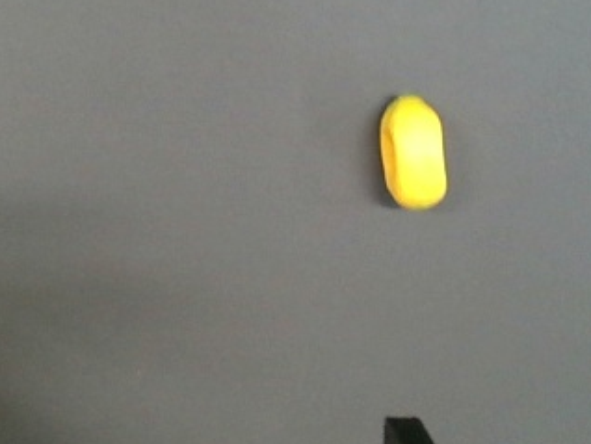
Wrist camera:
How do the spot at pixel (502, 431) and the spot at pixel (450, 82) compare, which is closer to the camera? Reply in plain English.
The spot at pixel (502, 431) and the spot at pixel (450, 82) differ in depth, and the closer of them is the spot at pixel (450, 82).
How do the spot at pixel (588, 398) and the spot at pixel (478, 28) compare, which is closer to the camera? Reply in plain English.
The spot at pixel (588, 398) and the spot at pixel (478, 28) differ in depth, and the closer of them is the spot at pixel (478, 28).
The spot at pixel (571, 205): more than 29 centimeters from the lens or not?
yes
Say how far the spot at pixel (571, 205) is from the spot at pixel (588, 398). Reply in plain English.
The distance from the spot at pixel (571, 205) to the spot at pixel (588, 398) is 17.5 centimeters.
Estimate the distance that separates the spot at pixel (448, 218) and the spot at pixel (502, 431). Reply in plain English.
As the crow flies, the spot at pixel (448, 218) to the spot at pixel (502, 431) is 20.3 centimeters.
